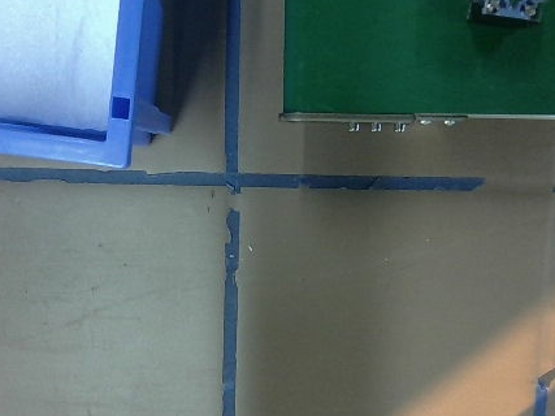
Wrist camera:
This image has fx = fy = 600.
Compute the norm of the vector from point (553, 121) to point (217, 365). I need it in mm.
About 308 mm.
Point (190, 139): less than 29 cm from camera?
No.
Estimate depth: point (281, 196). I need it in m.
About 0.446 m.
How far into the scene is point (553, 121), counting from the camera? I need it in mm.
About 451 mm.
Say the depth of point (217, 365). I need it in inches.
About 17.9 in.
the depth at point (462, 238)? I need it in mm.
About 454 mm.
